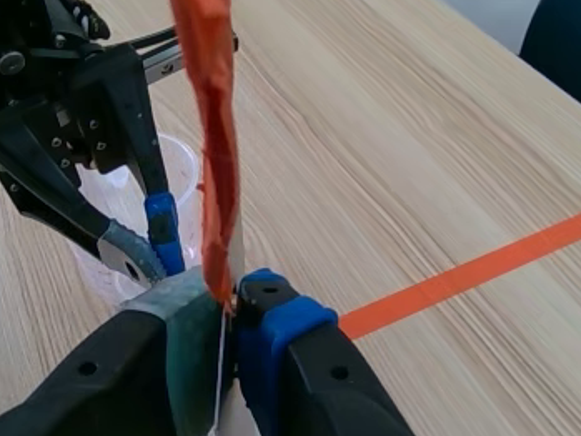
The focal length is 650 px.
Measure the surface at (x=523, y=104) to the surface at (x=47, y=7), straight line.
A: 20.7 cm B: 42.7 cm
Answer: B
Is the surface at (x=403, y=368) more distant from the camera than 50 cm?
A: No B: Yes
Answer: A
camera distance: the surface at (x=277, y=195) less than the surface at (x=47, y=7)?
A: No B: Yes
Answer: A
camera to the surface at (x=97, y=232) distance pls
A: 119.0 cm B: 26.5 cm C: 56.2 cm D: 252.1 cm
Answer: B
The surface at (x=114, y=20): more than 95 cm from the lens or not?
A: Yes B: No
Answer: B
Let me know the depth of the surface at (x=523, y=104).
A: 31.0 cm B: 16.7 cm C: 57.4 cm
Answer: C
How far away does the surface at (x=456, y=401) sit from the point where this was shot?
A: 37.6 cm B: 25.0 cm
Answer: A
